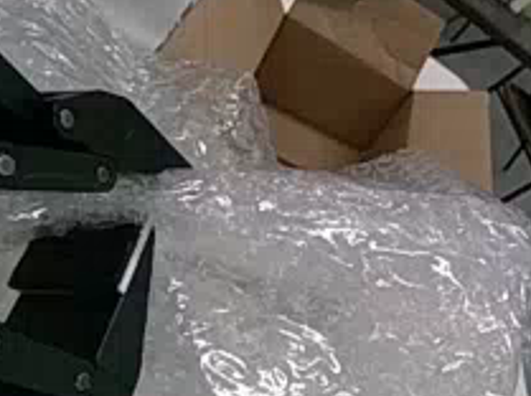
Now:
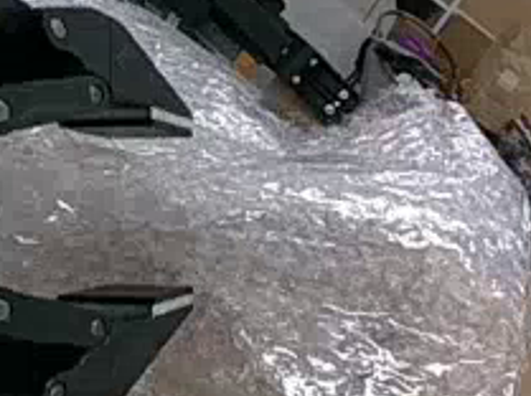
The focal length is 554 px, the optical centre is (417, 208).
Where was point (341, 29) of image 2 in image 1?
out of view
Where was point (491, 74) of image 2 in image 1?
out of view
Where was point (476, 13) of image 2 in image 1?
out of view
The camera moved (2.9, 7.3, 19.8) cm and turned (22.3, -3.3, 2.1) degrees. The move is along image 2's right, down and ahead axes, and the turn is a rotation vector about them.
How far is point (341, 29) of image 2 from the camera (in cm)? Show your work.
In image 1: out of view, so can't triangulate
Depth by eye ≈ 306.2 cm
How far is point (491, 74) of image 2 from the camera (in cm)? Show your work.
In image 1: out of view, so can't triangulate
Depth by eye ≈ 176.3 cm
